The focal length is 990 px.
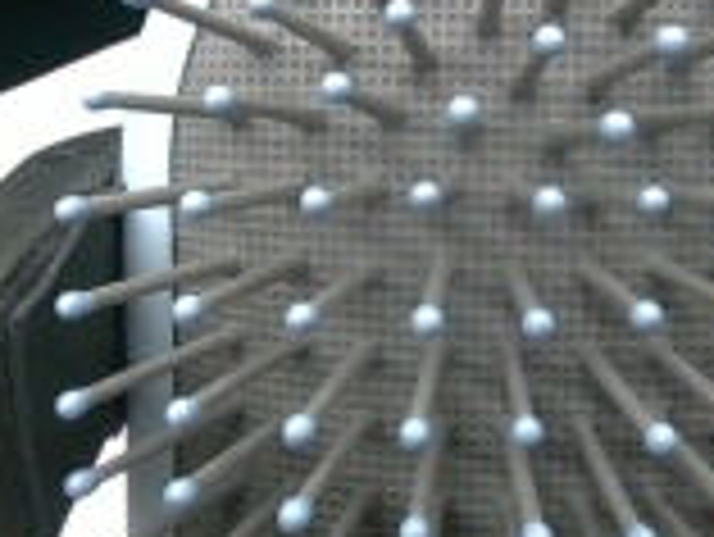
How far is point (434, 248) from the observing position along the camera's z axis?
0.086 metres

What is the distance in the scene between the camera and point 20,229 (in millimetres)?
82

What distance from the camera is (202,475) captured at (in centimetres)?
8.3

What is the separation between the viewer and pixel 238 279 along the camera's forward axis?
84 mm

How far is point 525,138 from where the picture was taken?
0.275 feet

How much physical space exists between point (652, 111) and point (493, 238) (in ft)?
0.057

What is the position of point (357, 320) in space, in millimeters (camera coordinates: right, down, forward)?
(0, 4, 88)

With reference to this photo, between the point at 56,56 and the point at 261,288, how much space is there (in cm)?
134.2

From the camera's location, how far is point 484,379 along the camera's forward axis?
87 millimetres

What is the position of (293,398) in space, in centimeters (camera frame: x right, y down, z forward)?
(-0.5, 1.1, 9.1)

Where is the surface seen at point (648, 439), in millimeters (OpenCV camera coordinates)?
(22, 13, 75)

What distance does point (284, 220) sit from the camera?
88 millimetres

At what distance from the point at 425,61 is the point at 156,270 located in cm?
3.1

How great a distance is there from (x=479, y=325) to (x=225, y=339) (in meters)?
0.022

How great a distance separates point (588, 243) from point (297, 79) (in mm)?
30

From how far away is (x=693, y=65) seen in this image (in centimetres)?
8.3

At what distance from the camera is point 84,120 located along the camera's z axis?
525 mm

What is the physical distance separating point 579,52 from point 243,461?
0.045 m
